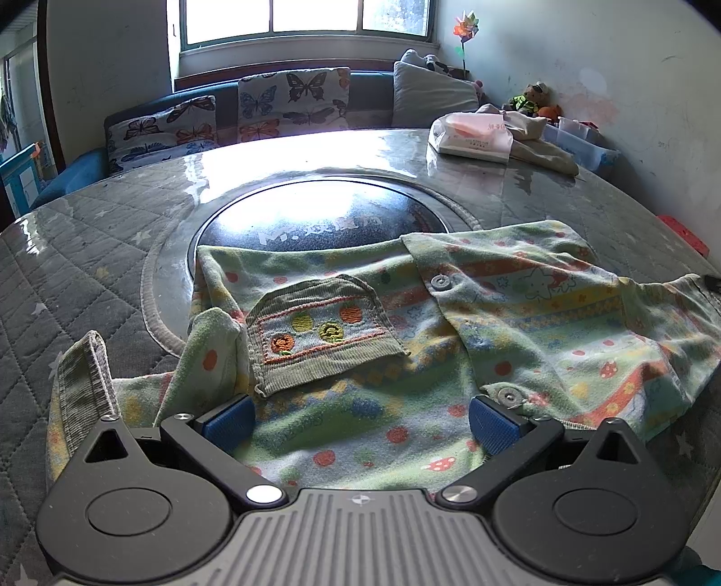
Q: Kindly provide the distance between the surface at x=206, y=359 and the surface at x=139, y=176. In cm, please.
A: approx 46.2 centimetres
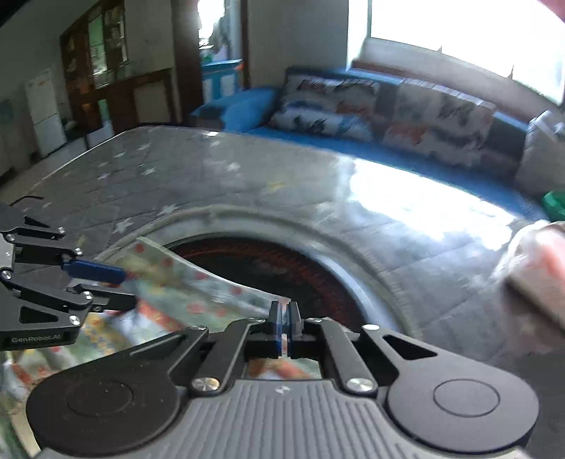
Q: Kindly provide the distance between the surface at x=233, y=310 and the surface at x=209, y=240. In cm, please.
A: approx 9.1 centimetres
